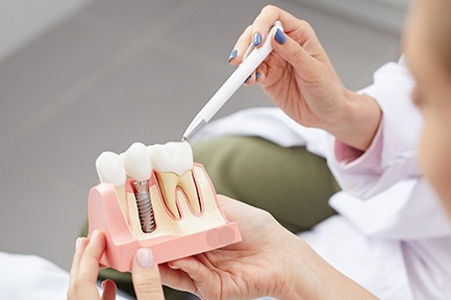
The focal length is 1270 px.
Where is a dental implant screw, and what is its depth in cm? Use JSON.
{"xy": [145, 206], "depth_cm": 87.1}
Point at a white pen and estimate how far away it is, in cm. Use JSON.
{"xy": [233, 81], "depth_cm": 90.9}
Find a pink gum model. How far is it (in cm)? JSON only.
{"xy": [160, 243], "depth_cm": 84.7}
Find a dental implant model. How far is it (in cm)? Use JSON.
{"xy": [156, 205], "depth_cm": 88.4}
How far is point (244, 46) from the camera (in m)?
0.936
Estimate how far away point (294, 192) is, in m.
1.194
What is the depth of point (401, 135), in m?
1.083
